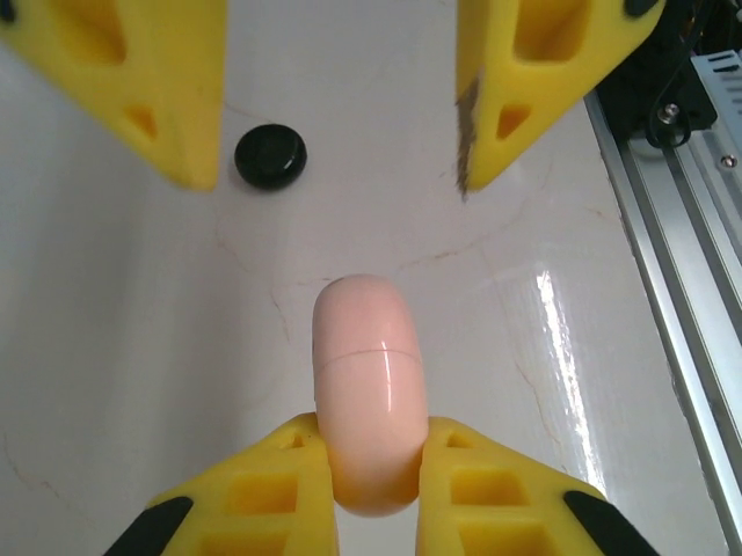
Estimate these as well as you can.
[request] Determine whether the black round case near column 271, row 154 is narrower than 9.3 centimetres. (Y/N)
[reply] Y.
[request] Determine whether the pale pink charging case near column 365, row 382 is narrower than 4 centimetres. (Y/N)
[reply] Y.
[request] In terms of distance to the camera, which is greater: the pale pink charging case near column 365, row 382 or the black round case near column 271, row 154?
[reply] The black round case.
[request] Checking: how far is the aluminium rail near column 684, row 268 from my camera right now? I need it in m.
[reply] 0.279 metres.
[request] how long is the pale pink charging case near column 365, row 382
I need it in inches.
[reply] 1.7 inches.
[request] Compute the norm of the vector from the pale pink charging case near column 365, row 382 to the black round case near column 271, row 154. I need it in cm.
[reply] 26.0 centimetres.
